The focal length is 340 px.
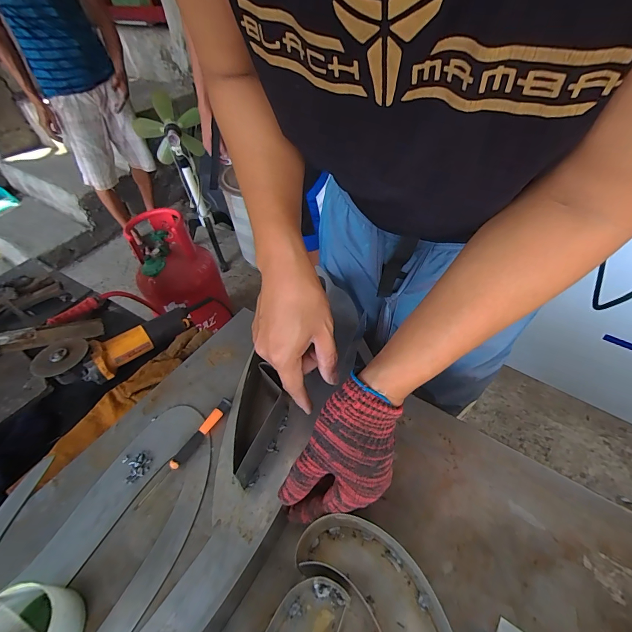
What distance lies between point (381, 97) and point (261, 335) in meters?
0.221

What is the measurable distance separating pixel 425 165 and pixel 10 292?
105.7 cm

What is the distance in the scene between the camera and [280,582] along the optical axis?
1.041 feet

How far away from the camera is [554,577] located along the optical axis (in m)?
0.302

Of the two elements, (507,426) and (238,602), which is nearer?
(238,602)

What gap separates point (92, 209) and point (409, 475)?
7.920ft

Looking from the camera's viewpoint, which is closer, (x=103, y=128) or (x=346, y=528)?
(x=346, y=528)

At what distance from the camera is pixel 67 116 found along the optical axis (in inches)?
64.37

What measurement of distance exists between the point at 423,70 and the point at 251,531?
0.412 metres

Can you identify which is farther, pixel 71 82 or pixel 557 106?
pixel 71 82

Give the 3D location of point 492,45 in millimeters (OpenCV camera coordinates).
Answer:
(91, -139, 174)

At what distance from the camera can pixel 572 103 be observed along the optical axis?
0.590ft

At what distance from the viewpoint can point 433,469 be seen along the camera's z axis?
0.372m

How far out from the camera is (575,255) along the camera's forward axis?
0.841 feet

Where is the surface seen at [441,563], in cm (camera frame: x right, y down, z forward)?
(11.7, 23.1, 31.5)

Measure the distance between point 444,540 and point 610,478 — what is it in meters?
1.070

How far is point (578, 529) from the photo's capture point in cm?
32.6

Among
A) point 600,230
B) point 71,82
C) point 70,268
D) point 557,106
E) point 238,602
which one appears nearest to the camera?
point 557,106

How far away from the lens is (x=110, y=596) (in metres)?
0.316

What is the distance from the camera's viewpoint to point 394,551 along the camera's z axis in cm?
32.0

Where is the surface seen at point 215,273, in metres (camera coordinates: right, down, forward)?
(-0.395, -0.168, 1.337)

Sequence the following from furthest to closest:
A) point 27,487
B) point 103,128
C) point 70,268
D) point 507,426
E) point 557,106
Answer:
point 70,268 > point 103,128 > point 507,426 > point 27,487 > point 557,106

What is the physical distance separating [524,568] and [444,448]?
0.119 metres
